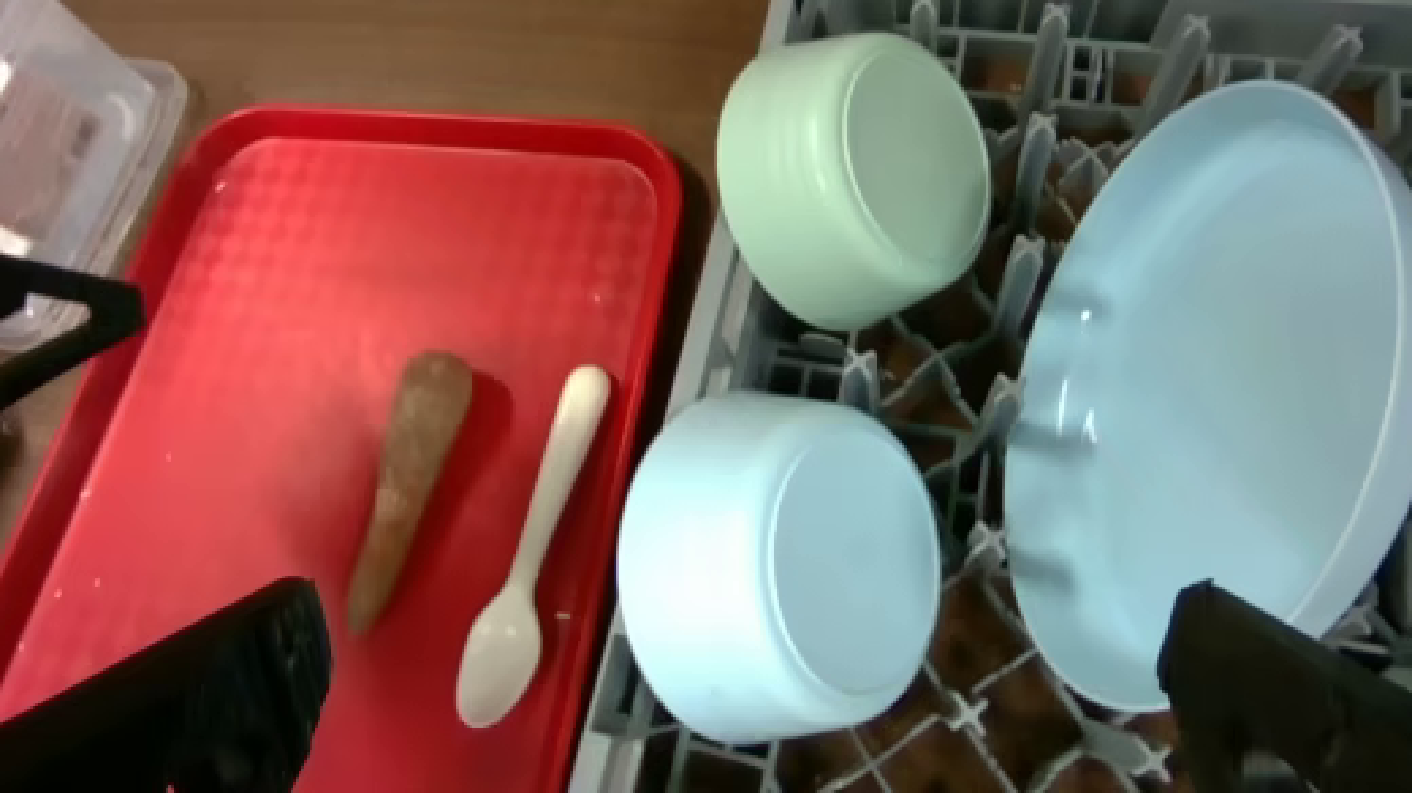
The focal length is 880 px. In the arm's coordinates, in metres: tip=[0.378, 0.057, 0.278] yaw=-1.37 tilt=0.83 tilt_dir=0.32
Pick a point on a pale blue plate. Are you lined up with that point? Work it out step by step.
Pale blue plate: pixel (1245, 359)
Where the gripper would land if lowered vertically: (825, 654)
Error right in the picture ≈ 0.131 m
Error up in the picture ≈ 0.084 m
Picture right, in the arm's axes = (cos(yaw), sin(yaw)) = (cos(-1.37), sin(-1.37)) = (0.199, -0.980)
Picture up, in the arm's axes = (-sin(yaw), cos(yaw)) = (0.980, 0.199)
Move = error right · picture right + error up · picture up = 0.131 · (0.199, -0.980) + 0.084 · (0.980, 0.199) = (0.108, -0.112) m
Goal = tip + move = (0.378, 0.057) + (0.108, -0.112) = (0.486, -0.055) m
Distance to move = √(0.108² + (-0.112)²) = 0.156 m
Lined up (within 0.02 m)? 0.156 ≥ 0.02, so no
